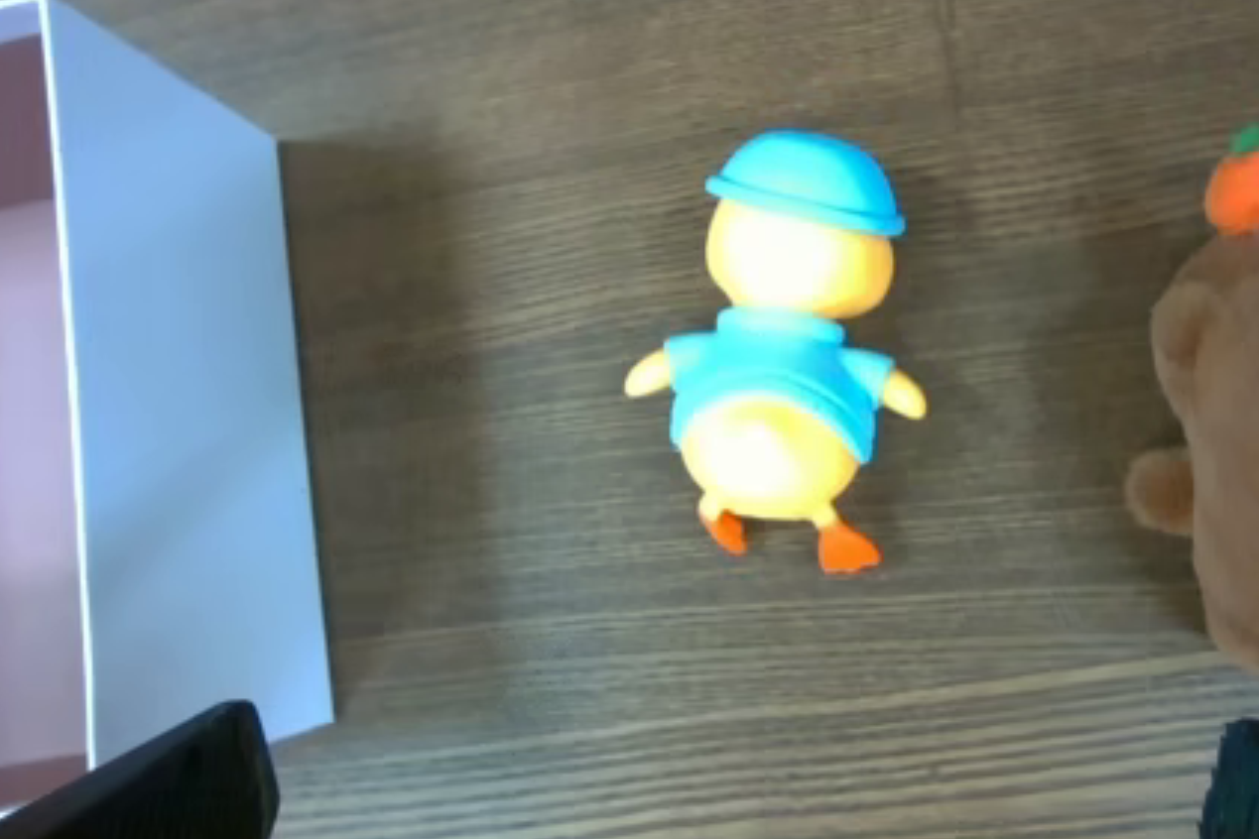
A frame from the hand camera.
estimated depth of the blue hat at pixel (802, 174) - 25 centimetres.
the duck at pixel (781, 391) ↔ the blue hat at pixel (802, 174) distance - 6 centimetres.
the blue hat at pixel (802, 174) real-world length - 4 centimetres.
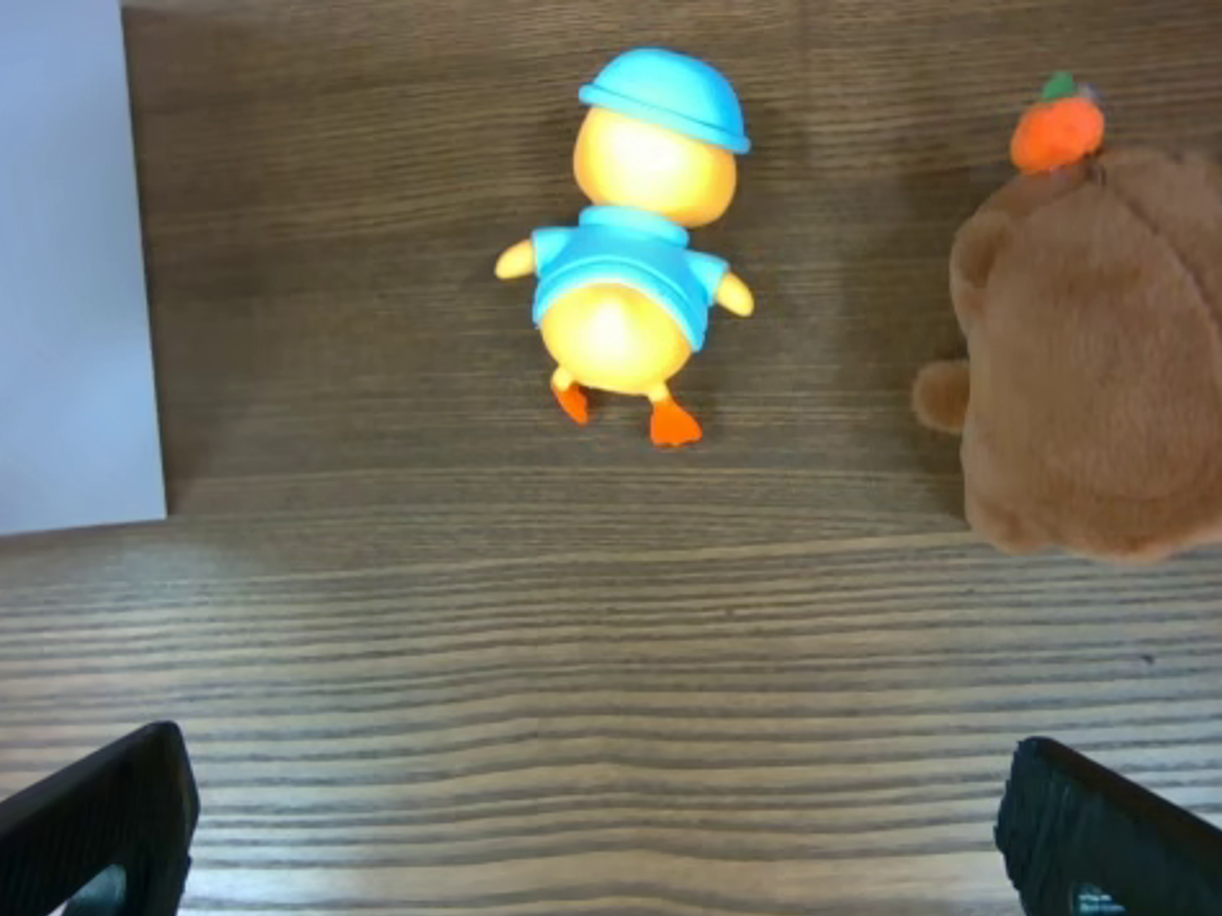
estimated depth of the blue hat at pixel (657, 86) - 24 centimetres.
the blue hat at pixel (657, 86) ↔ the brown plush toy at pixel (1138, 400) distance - 15 centimetres.
